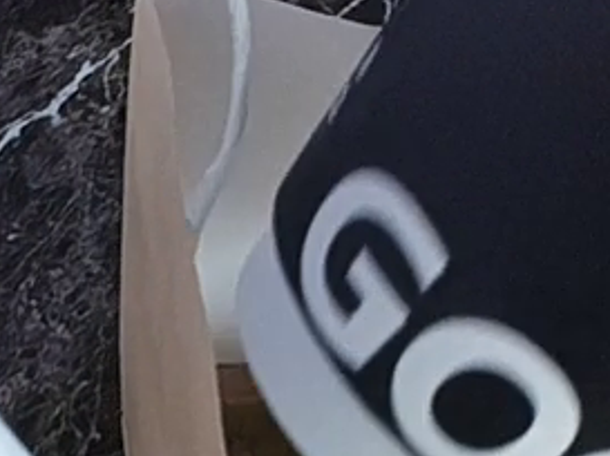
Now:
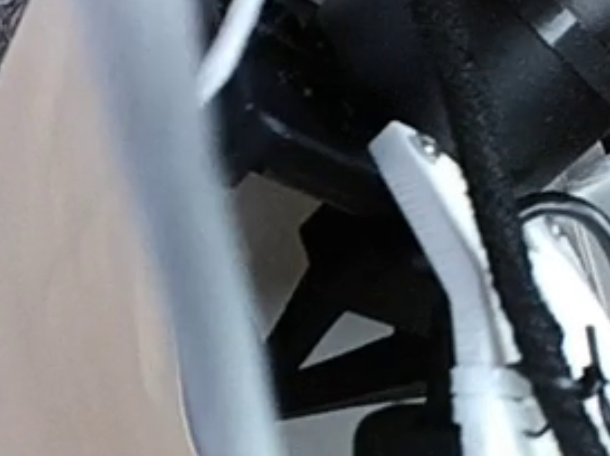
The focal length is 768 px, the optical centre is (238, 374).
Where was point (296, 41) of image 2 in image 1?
moved
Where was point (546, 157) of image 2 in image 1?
moved
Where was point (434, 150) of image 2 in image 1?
out of view
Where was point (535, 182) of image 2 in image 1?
out of view
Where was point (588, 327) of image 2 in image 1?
out of view
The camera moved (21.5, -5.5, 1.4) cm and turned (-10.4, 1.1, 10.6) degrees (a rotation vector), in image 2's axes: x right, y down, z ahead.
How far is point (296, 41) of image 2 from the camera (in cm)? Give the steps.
Match in image 1: it moved, so can't triangulate
Estimated depth ≈ 12.2 cm
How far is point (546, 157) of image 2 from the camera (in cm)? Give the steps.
Match in image 1: it moved, so can't triangulate
Estimated depth ≈ 11.9 cm
